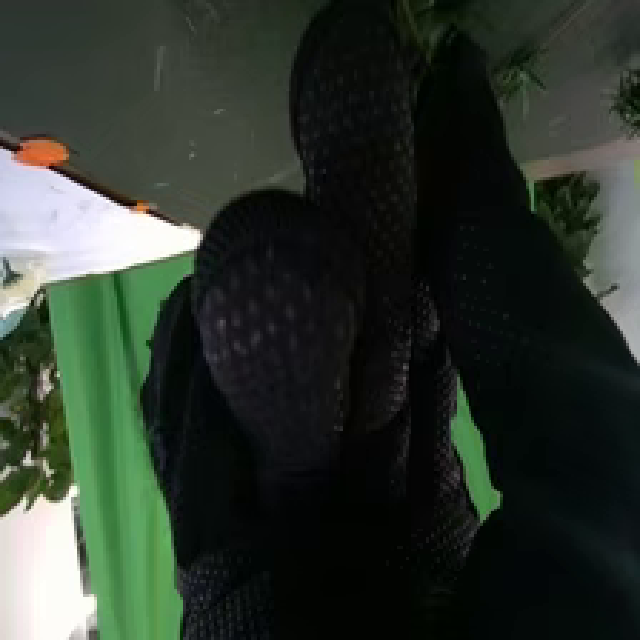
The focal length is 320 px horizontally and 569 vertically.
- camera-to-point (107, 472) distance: 130 centimetres
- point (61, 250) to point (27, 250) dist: 2 centimetres
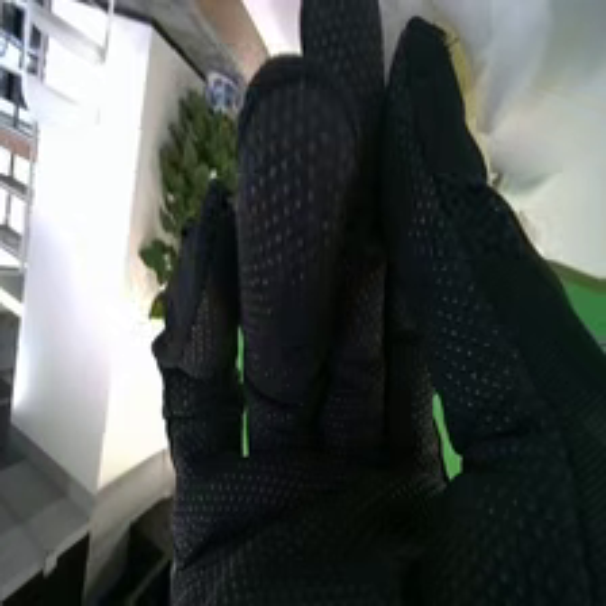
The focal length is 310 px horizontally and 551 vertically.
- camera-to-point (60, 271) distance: 277 centimetres
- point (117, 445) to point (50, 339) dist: 83 centimetres
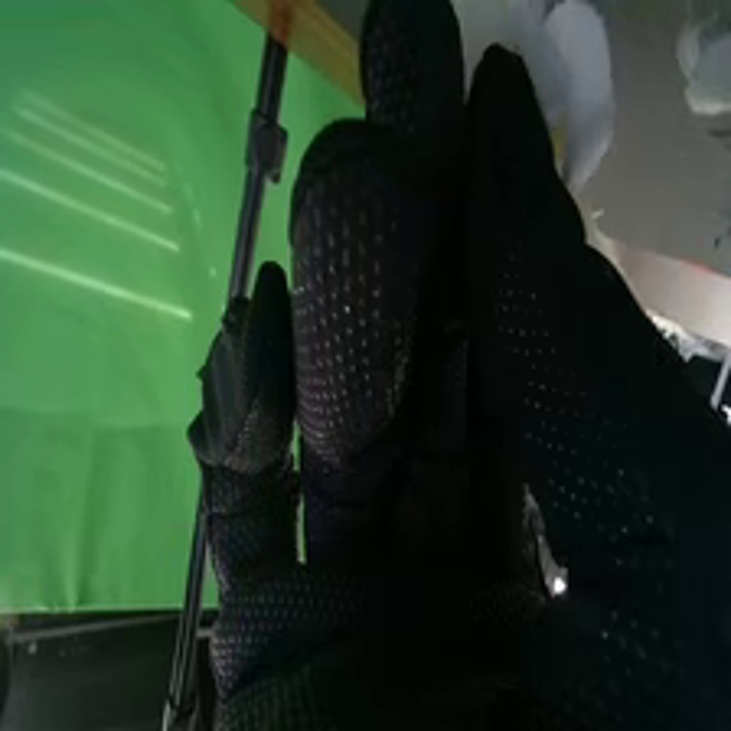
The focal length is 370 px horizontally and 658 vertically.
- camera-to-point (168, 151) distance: 102 centimetres
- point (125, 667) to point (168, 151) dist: 203 centimetres
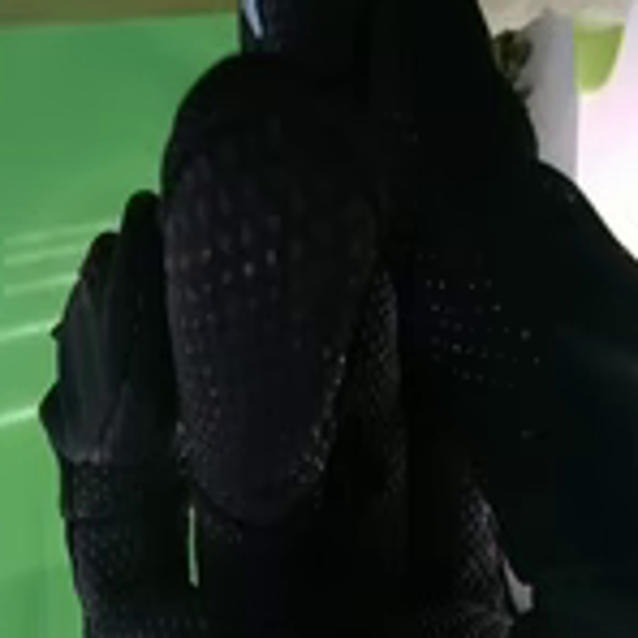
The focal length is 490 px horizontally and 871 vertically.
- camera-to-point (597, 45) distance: 257 centimetres
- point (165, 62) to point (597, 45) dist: 233 centimetres
